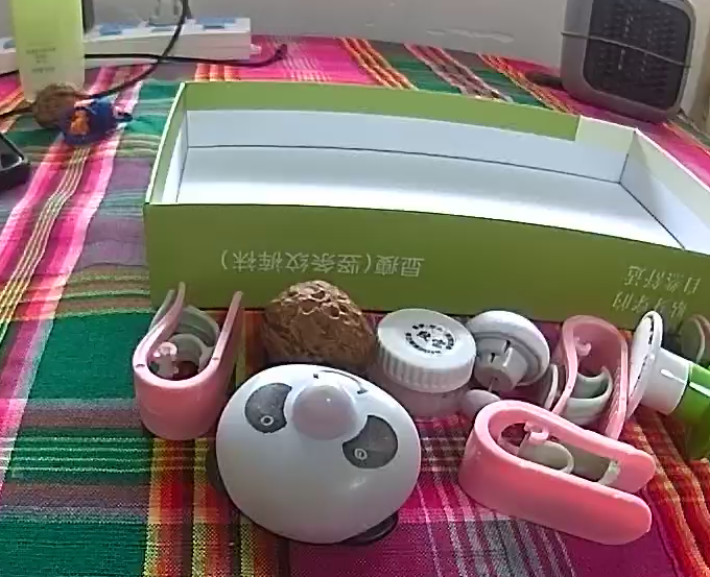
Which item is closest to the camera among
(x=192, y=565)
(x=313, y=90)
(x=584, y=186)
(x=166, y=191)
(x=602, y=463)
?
(x=192, y=565)

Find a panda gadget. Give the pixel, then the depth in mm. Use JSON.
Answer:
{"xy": [318, 451], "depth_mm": 128}

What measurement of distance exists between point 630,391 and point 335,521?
0.09m

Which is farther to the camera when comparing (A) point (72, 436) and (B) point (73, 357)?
(B) point (73, 357)

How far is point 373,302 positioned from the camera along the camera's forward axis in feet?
0.65

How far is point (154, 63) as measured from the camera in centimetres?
46.9

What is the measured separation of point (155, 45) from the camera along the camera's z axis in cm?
47.1

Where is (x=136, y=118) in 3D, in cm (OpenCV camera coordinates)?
(-11.8, -10.2, 34.5)

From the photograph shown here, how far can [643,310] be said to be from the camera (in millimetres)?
212

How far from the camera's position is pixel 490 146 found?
327 mm

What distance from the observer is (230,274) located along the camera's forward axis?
18.6 cm

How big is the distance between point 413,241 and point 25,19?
1.072 ft

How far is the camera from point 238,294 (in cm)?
17.6

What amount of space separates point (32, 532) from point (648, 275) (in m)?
0.20

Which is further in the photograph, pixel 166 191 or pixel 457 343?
pixel 166 191

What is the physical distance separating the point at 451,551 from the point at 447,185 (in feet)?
0.65

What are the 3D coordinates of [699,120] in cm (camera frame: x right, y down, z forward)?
(47.5, -26.1, 78.7)

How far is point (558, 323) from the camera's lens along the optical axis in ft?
0.70
